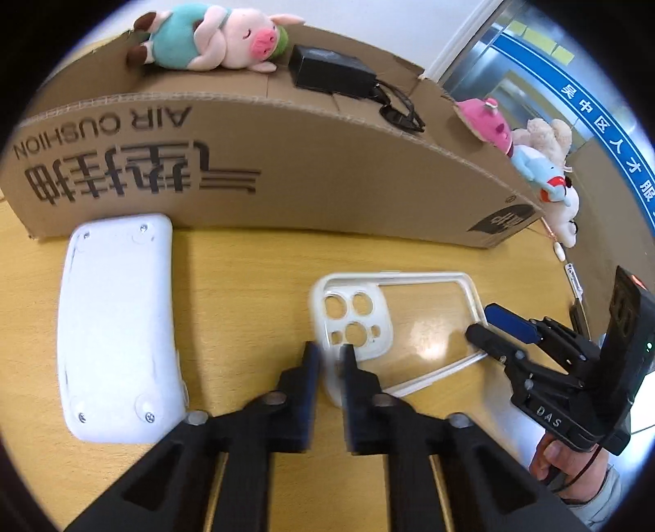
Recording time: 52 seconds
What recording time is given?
The recording time given is 52 seconds.

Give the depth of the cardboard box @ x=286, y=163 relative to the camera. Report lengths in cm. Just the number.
9.8

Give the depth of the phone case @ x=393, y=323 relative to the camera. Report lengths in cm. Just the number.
15.4

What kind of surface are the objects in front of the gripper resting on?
They are resting on a light yellowish wooden tabletop.

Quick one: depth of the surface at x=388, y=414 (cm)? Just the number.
7.2

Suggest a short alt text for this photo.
Robot gripper reaching toward a clear phone case

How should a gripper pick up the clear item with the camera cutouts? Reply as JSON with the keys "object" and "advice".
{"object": "clear phone case", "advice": "Grip it gently by its raised edge and avoid squeezing hard enough to bend it."}

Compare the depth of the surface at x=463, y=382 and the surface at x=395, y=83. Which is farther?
surface at x=395, y=83

